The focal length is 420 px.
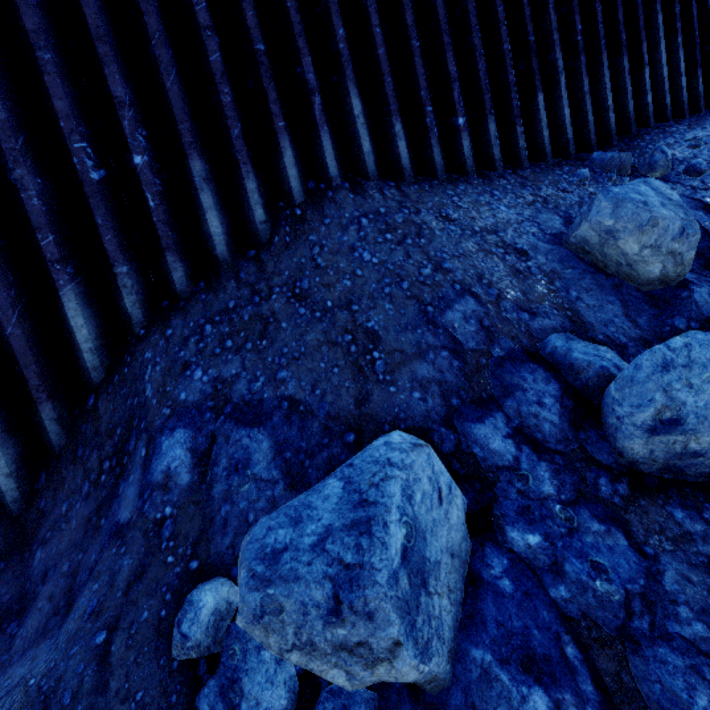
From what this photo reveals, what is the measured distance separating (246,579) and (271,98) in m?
4.72

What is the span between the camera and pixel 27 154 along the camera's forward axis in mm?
4031

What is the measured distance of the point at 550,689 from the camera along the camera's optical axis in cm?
194

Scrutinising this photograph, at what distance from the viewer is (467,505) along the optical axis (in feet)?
9.49

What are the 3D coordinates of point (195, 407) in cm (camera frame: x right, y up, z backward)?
(-137, -45, -377)

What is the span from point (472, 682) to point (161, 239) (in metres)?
4.46

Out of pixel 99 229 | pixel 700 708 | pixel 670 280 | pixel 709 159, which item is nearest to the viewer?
pixel 700 708

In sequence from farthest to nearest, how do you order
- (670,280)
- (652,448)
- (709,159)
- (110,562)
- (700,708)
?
(709,159)
(670,280)
(110,562)
(652,448)
(700,708)

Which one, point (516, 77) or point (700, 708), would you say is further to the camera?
point (516, 77)

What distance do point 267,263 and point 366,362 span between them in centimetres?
174

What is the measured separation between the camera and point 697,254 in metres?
4.47

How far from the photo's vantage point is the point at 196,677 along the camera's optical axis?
2.55 metres

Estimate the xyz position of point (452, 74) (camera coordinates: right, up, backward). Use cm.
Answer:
(131, 374, -543)

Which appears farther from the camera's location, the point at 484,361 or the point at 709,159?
the point at 709,159

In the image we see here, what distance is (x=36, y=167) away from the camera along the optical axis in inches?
161

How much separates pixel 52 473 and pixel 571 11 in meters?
9.05

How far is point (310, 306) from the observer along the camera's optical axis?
4199 mm

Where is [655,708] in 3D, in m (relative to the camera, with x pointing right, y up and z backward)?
(1.38, -1.62, -1.92)

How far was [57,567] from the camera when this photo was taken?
3790 millimetres

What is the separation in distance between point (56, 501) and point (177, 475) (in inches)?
64.7

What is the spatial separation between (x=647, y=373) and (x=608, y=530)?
1.05m

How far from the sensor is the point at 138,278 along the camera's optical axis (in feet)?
14.7

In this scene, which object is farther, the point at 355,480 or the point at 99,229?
the point at 99,229
